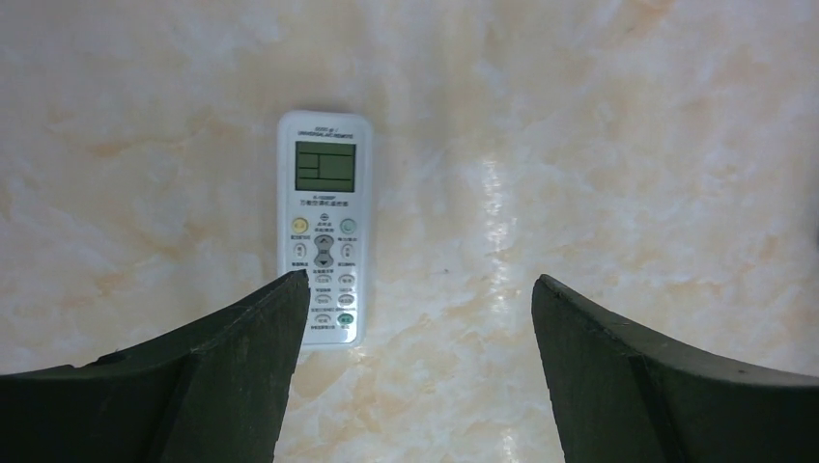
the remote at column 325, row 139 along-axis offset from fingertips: 3.7 inches.
